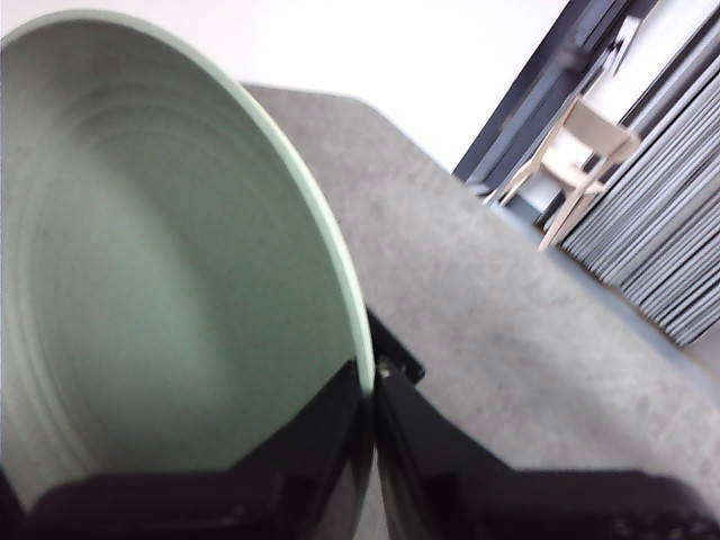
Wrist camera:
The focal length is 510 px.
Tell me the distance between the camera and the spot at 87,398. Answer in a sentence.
The camera sees the spot at 87,398 at a depth of 0.188m.

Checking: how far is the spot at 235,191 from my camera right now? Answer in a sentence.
The z-distance from the camera to the spot at 235,191 is 0.149m.

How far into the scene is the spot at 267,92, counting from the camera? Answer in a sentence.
Measured from the camera, the spot at 267,92 is 0.745m away.

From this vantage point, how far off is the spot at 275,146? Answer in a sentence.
The camera sees the spot at 275,146 at a depth of 0.115m.

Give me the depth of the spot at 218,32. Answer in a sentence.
From where the picture was taken, the spot at 218,32 is about 0.642m away.

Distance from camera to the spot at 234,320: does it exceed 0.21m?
nope

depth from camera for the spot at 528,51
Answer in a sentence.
The depth of the spot at 528,51 is 1.382m.

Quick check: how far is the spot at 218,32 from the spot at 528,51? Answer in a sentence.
The direct distance between the spot at 218,32 and the spot at 528,51 works out to 1.007m.

